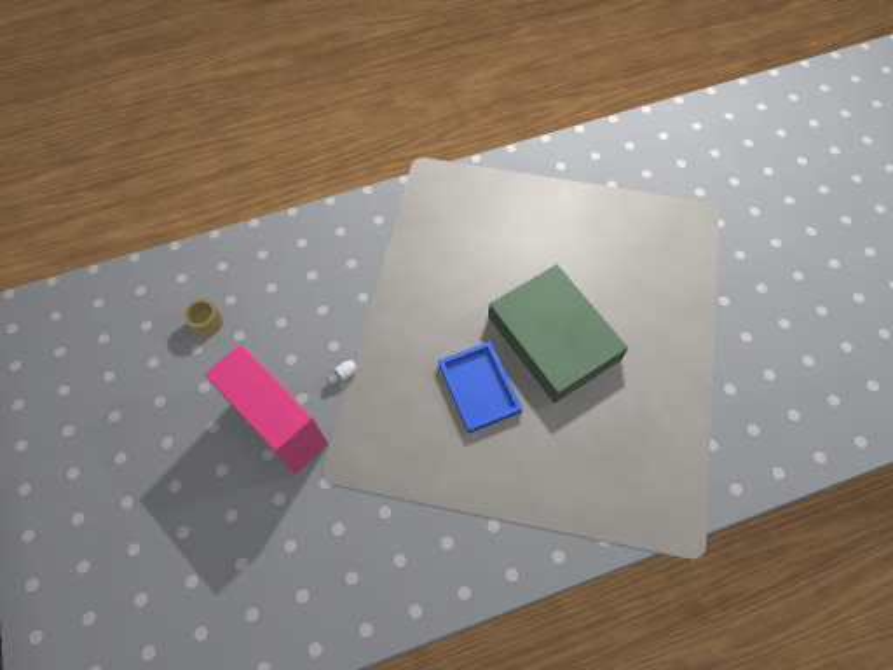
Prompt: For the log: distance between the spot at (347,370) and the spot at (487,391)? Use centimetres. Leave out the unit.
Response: 15.6

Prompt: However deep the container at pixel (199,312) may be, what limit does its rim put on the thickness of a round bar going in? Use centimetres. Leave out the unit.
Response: 2.8

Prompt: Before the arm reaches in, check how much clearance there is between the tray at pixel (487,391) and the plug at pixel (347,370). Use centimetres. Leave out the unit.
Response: 9.1

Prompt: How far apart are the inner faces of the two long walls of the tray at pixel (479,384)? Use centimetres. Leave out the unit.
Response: 5.3

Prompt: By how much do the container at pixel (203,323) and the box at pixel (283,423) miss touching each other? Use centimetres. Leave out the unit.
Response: 8.2

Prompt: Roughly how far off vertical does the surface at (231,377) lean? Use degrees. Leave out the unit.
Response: 90

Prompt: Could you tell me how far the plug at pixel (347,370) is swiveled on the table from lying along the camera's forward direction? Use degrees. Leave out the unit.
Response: 53

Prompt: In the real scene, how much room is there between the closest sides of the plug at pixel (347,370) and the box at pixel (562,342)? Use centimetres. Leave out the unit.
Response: 16.3

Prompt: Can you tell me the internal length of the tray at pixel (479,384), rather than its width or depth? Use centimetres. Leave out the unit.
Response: 7.7

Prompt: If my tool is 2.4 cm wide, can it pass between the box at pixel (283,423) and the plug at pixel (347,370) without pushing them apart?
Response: yep

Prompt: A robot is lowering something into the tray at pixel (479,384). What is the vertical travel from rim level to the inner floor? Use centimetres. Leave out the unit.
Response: 0.8

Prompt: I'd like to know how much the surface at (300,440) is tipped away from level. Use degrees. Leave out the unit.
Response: 89

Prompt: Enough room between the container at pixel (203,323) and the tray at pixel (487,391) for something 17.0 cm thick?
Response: yep

